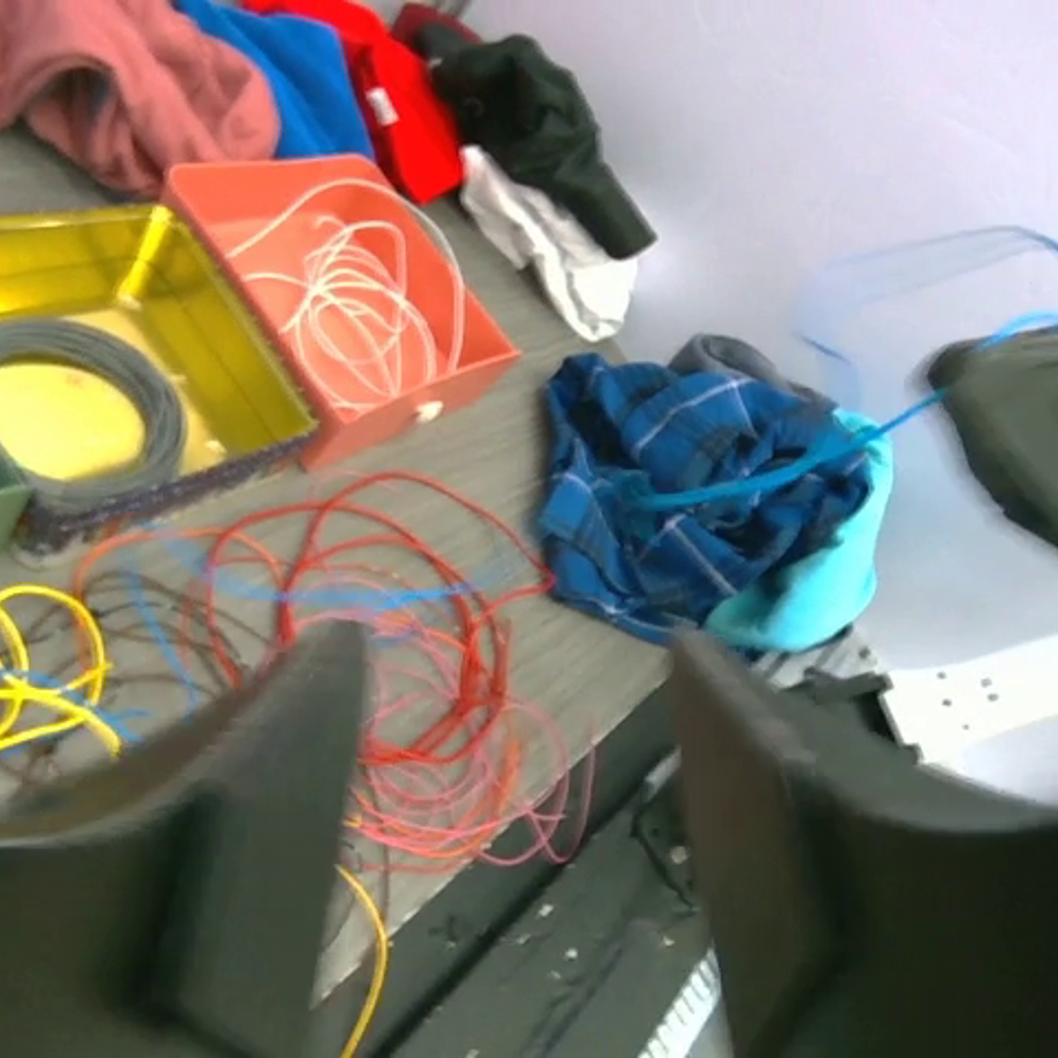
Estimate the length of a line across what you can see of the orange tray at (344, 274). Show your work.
Real size ≈ 20.4 cm
Edges: (280, 161), (418, 422)
Size in pixels = √((418 − 280)² + (422 − 161)²) = 295 px
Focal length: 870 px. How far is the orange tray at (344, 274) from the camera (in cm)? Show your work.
Distance = focal length × real size ÷ size in pixels = 870 × 20.4 ÷ 295 = 60.2 cm
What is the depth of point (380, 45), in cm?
73.5
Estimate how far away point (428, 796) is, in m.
0.489
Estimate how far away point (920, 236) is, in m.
0.726
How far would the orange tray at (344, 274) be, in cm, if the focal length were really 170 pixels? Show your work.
Distance = focal length × real size ÷ size in pixels = 170 × 20.4 ÷ 295 = 11.8 cm
